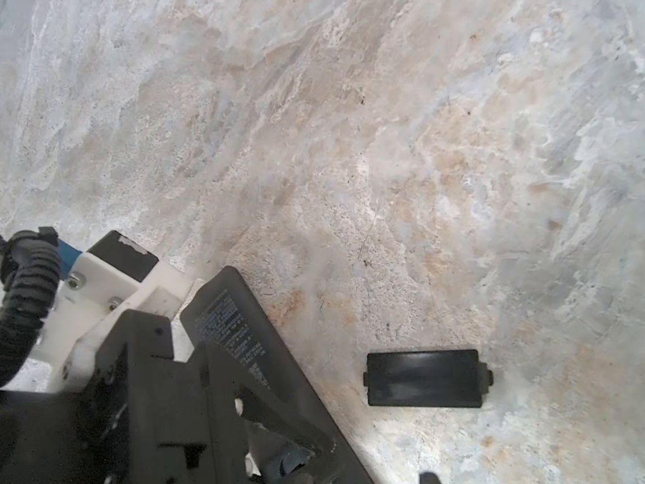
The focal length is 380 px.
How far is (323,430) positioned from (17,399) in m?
0.12

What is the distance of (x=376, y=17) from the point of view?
0.774ft

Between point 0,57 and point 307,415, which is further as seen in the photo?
point 0,57

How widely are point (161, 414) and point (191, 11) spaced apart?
0.30 meters

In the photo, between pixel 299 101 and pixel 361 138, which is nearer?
pixel 361 138

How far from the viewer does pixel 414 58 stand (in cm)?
21.7

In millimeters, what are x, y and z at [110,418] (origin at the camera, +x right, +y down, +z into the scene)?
(-59, 47, 110)

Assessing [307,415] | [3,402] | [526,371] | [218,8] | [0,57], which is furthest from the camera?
[0,57]

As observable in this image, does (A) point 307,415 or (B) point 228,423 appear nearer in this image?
(B) point 228,423

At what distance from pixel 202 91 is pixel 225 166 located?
0.205 feet

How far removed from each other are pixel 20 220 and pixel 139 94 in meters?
0.15

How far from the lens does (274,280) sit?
0.23 m

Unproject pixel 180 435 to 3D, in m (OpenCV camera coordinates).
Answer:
(-0.040, 0.051, 0.108)

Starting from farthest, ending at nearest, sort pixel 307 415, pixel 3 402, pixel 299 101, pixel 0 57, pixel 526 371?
1. pixel 0 57
2. pixel 299 101
3. pixel 307 415
4. pixel 526 371
5. pixel 3 402

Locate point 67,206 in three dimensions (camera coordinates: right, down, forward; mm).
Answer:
(-204, -25, 334)

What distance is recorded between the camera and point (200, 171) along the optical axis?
0.27 metres

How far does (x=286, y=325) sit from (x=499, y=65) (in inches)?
6.65

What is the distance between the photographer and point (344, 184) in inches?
8.64

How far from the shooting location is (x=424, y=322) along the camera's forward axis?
0.592 ft

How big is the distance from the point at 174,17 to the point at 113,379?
0.29 meters

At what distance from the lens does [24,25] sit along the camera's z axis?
1.416 ft

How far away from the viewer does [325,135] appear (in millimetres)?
233

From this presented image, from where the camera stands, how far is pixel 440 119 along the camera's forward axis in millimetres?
202
